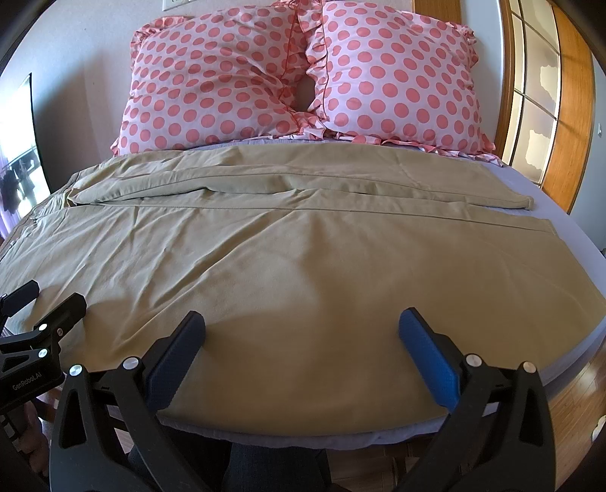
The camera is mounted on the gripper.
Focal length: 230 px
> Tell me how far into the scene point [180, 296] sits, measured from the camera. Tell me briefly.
12.2 centimetres or so.
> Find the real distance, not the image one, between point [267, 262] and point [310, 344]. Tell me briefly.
I get 6.1 centimetres.
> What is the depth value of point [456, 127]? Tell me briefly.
The depth is 33.8 centimetres.
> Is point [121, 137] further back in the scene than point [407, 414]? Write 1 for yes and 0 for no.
1
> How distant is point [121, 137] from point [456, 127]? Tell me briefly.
My estimate is 69.9 centimetres.
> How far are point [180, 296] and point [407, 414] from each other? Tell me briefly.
I get 13.3 centimetres.
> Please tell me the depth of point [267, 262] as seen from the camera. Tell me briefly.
About 14.5 centimetres from the camera.
